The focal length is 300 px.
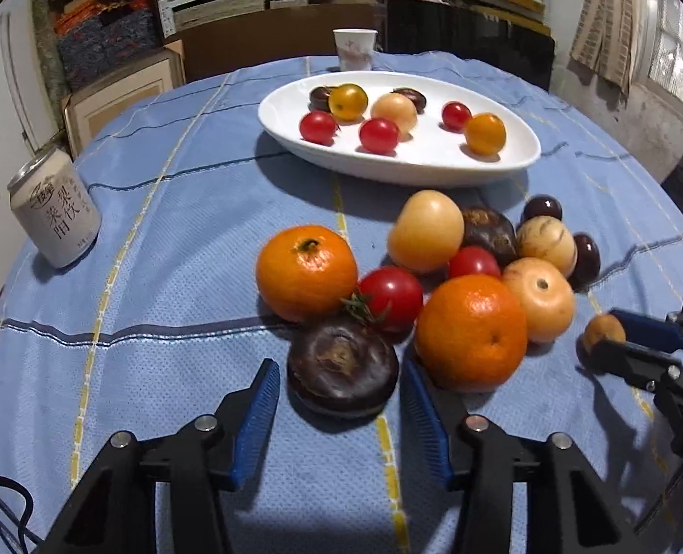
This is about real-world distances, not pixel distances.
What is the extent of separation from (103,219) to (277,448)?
0.774 ft

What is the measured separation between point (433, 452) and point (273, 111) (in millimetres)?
270

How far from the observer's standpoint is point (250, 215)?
0.619 ft

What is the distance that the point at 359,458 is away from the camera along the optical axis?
101 mm

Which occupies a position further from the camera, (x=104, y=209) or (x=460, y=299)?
(x=104, y=209)

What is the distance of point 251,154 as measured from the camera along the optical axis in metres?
0.244

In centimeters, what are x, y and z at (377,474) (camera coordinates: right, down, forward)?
(1.4, 7.6, 9.7)

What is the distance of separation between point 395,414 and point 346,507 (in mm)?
44

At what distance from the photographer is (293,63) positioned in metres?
0.488

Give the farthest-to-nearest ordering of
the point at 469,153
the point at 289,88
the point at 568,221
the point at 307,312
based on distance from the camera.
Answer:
the point at 289,88 > the point at 469,153 > the point at 568,221 > the point at 307,312

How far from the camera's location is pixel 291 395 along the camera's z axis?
0.118m

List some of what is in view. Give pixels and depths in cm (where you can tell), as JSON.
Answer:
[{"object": "drink can", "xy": [54, 211]}, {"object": "white oval plate", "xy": [443, 167], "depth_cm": 15.5}, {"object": "paper cup", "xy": [354, 48], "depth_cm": 38.6}, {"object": "flat dark brown fruit", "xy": [343, 371], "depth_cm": 10.3}, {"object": "red tomato", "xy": [390, 296], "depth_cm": 11.9}]

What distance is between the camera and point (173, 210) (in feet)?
0.651

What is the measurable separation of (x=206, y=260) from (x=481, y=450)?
0.165 metres

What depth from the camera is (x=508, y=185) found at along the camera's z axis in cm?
21.5

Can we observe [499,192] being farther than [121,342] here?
Yes

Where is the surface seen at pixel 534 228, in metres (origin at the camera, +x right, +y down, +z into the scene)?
(0.107, -0.028, 0.140)

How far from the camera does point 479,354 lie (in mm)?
92
